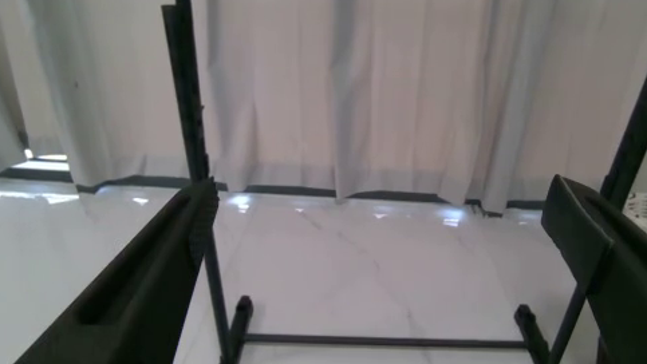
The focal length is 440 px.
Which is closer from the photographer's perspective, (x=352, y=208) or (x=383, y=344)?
(x=383, y=344)

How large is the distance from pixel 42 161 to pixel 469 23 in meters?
1.607

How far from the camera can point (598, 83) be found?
139.1 cm

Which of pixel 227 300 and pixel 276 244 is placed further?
pixel 276 244

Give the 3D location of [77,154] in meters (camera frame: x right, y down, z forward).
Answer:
(-0.862, -0.095, 1.558)

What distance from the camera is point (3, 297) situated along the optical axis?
115.0cm

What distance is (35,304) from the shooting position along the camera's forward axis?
3.692 ft

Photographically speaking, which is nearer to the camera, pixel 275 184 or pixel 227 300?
pixel 227 300

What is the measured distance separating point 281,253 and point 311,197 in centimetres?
35.6

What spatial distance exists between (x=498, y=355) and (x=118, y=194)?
1384 millimetres

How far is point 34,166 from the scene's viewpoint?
166.6cm

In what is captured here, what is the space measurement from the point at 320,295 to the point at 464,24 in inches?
37.22

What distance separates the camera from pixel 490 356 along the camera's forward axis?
38.03 inches

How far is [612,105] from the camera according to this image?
1.417 metres

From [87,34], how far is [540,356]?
1630 millimetres

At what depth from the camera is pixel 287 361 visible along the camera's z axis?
3.138 ft

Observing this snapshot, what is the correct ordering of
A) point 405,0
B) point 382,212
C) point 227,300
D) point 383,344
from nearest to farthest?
point 383,344 → point 227,300 → point 405,0 → point 382,212

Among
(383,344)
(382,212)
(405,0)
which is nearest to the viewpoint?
(383,344)

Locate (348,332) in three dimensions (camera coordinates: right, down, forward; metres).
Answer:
(0.064, 0.370, 1.039)

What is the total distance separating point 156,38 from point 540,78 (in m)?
1.263

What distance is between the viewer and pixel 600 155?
149.4 centimetres

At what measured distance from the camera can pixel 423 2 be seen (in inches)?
53.07

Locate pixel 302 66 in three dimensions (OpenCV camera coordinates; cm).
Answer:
(-6.8, -38.4, 146.4)
